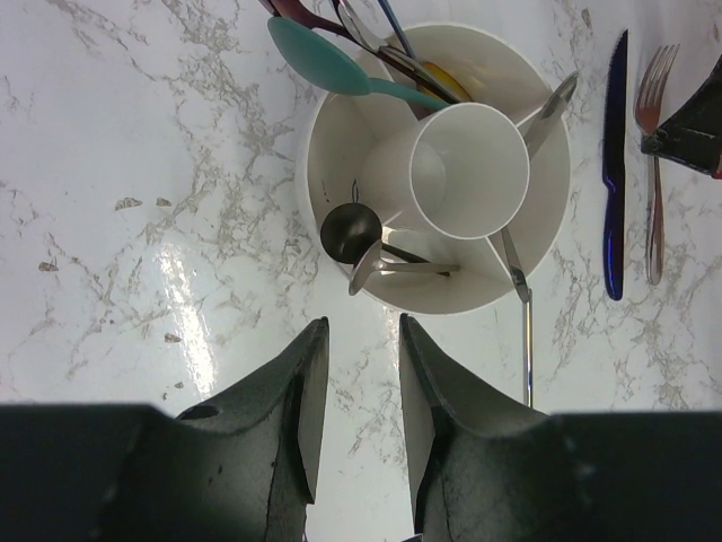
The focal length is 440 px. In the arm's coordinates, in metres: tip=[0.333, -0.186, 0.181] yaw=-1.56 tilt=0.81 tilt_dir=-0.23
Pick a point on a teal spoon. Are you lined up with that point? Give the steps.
Teal spoon: at (314, 57)
Going straight down, the gripper lands at: (307, 276)
Gap right in the picture ≈ -0.013 m
Gap up in the picture ≈ 0.095 m
Picture right, in the arm's axes = (cos(yaw), sin(yaw)) = (cos(-1.56), sin(-1.56)) = (0.011, -1.000)
Picture up, in the arm's axes = (-sin(yaw), cos(yaw)) = (1.000, 0.011)
Move = gap right × picture right + gap up × picture up = -0.013 × (0.011, -1.000) + 0.095 × (1.000, 0.011) = (0.095, 0.014) m
New position = tip + move = (0.333, -0.186) + (0.095, 0.014) = (0.428, -0.172) m
Length of the move = √(0.095² + 0.014²) = 0.096 m
Lined up (within 0.02 m)? 0.096 ≥ 0.02, so no
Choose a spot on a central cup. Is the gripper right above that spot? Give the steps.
Central cup: at (449, 175)
Going straight down, the gripper lands at: (307, 276)
Gap right in the picture ≈ 0.089 m
Gap up in the picture ≈ 0.068 m
Picture right, in the arm's axes = (cos(yaw), sin(yaw)) = (cos(-1.56), sin(-1.56)) = (0.011, -1.000)
Picture up, in the arm's axes = (-sin(yaw), cos(yaw)) = (1.000, 0.011)
Move = gap right × picture right + gap up × picture up = 0.089 × (0.011, -1.000) + 0.068 × (1.000, 0.011) = (0.069, -0.088) m
New position = tip + move = (0.333, -0.186) + (0.069, -0.088) = (0.402, -0.274) m
Length of the move = √(0.069² + (-0.088)²) = 0.112 m
Lined up (within 0.02 m)? 0.112 ≥ 0.02, so no
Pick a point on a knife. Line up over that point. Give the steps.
Knife: at (615, 117)
Going straight down, the gripper lands at: (307, 276)
Gap right in the picture ≈ 0.247 m
Gap up in the picture ≈ 0.122 m
Picture right, in the arm's axes = (cos(yaw), sin(yaw)) = (cos(-1.56), sin(-1.56)) = (0.011, -1.000)
Picture up, in the arm's axes = (-sin(yaw), cos(yaw)) = (1.000, 0.011)
Move = gap right × picture right + gap up × picture up = 0.247 × (0.011, -1.000) + 0.122 × (1.000, 0.011) = (0.125, -0.246) m
New position = tip + move = (0.333, -0.186) + (0.125, -0.246) = (0.458, -0.432) m
Length of the move = √(0.125² + (-0.246)²) = 0.276 m
Lined up before moving (within 0.02 m)? 0.276 ≥ 0.02, so no
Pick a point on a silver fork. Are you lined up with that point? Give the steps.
Silver fork: at (652, 85)
Going straight down, the gripper lands at: (307, 276)
Gap right in the picture ≈ 0.284 m
Gap up in the picture ≈ 0.151 m
Picture right, in the arm's axes = (cos(yaw), sin(yaw)) = (cos(-1.56), sin(-1.56)) = (0.011, -1.000)
Picture up, in the arm's axes = (-sin(yaw), cos(yaw)) = (1.000, 0.011)
Move = gap right × picture right + gap up × picture up = 0.284 × (0.011, -1.000) + 0.151 × (1.000, 0.011) = (0.154, -0.282) m
New position = tip + move = (0.333, -0.186) + (0.154, -0.282) = (0.487, -0.468) m
Length of the move = √(0.154² + (-0.282)²) = 0.321 m
Lined up (within 0.02 m)? 0.321 ≥ 0.02, so no
